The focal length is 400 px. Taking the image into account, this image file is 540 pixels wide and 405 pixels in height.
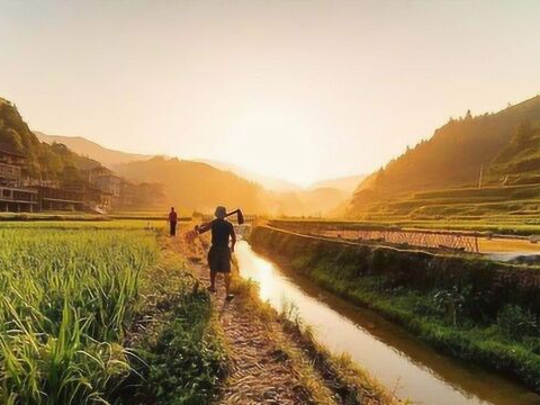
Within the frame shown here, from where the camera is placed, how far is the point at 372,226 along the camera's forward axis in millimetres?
40767

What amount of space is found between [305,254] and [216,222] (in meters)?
15.6

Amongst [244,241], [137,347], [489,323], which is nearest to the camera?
[137,347]

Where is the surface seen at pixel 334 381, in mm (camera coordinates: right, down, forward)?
(1081, 3034, 6781)

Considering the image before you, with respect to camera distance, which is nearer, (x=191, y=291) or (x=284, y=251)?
(x=191, y=291)

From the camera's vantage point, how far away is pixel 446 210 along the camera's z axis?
6848cm

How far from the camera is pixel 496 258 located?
49.3 ft

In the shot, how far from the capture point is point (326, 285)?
1959 centimetres

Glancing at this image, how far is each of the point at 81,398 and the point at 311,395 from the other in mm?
3161

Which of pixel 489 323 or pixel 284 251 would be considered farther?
pixel 284 251

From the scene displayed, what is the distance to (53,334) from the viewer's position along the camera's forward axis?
4536mm

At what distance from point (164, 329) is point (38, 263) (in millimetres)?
4068

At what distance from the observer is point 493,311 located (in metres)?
11.5

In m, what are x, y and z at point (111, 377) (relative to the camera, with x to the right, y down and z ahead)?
(-1.93, 2.13, 4.72)

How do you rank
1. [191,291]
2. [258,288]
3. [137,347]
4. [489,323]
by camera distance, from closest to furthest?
[137,347] < [191,291] < [489,323] < [258,288]

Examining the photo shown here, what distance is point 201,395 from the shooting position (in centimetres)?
489

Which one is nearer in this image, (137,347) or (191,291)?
(137,347)

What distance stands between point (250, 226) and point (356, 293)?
47.9 metres

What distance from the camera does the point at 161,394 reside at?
4756 mm

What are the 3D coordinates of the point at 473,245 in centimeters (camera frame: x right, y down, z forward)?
(1166, 250, 2363)

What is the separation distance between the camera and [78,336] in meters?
4.18

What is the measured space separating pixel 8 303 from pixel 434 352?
10.3m

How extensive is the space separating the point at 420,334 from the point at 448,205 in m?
66.3
